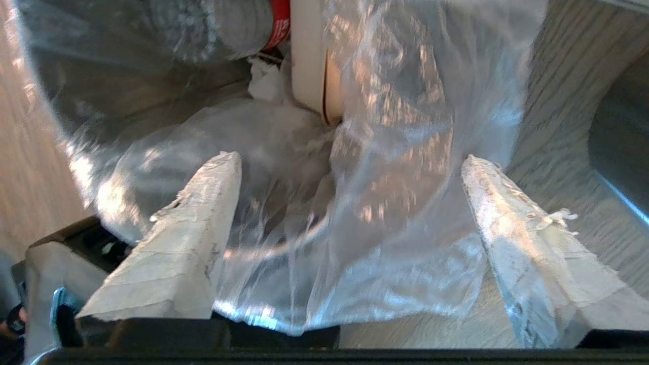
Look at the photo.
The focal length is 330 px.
Depth to point (591, 243), please. Around 39.1 cm
Not the pixel distance, the real one: how far is point (6, 205) from point (131, 127)? Around 102.2 cm
So how far away from us is point (131, 127) in this picture? Around 21.6 cm
i need the depth for point (5, 79) Around 66.9 cm
What distance is point (531, 99) from the camera at? Around 35.9 cm
I need to know: is point (149, 62) nearer the camera than point (33, 314) is? Yes
